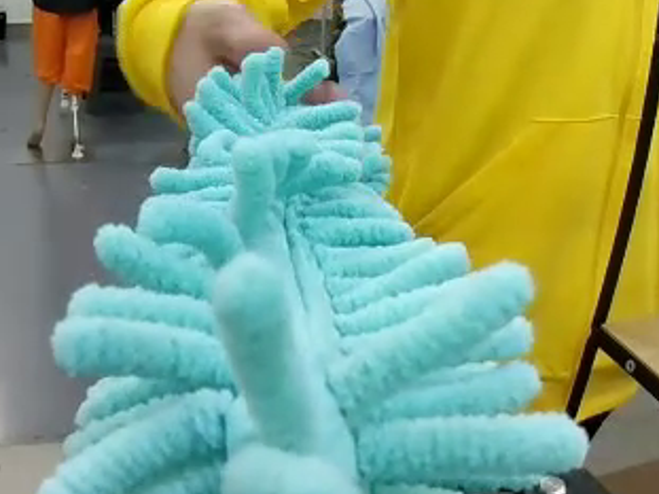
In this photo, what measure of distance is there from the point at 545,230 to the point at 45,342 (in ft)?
5.71

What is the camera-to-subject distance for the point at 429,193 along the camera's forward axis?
633mm

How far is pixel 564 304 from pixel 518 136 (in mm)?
166

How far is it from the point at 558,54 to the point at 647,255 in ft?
0.72

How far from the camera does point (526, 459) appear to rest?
0.08 meters

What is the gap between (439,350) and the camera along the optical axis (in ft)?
0.28

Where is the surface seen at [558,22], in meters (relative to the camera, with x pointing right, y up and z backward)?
(0.181, 0.172, -0.562)

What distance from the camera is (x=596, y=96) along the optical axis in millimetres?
592

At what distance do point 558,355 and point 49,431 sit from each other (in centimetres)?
141.2

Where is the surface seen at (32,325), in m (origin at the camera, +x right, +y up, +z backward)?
(-0.864, -0.237, -2.116)

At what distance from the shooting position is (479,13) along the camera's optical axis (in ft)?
1.84

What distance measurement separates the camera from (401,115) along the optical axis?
62.8 cm

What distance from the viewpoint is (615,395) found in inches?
28.78

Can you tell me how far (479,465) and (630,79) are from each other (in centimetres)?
58.4

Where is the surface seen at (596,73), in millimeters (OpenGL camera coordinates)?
(218, 137, -584)

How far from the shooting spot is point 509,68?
0.58 metres

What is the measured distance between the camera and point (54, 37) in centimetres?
304.6
